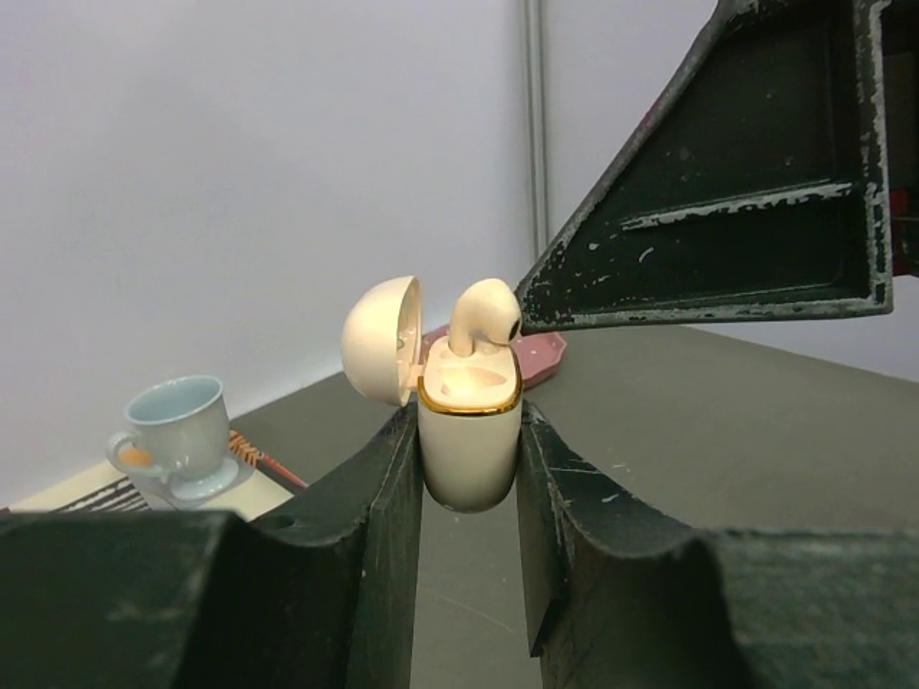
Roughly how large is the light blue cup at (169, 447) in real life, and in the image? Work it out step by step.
Actual size ≈ 11.2 cm
Endpoints: (158, 384), (179, 499)
Size in the image = √((179 - 158)² + (499 - 384)²) = 117 px
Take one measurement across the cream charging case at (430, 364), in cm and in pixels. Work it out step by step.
Actual size ≈ 5.2 cm
Endpoints: (375, 287), (513, 480)
Size in the image = √((513 - 375)² + (480 - 287)²) = 237 px
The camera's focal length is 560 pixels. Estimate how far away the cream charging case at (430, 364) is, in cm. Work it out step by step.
Depth = focal length × actual size / size in the image = 560 × 5.2 / 237 = 12.3 cm
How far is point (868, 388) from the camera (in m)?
0.60
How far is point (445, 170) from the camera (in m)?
0.83
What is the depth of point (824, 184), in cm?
11.1
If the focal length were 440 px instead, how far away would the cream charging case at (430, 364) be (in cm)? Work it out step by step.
Depth = focal length × actual size / size in the image = 440 × 5.2 / 237 = 9.7 cm
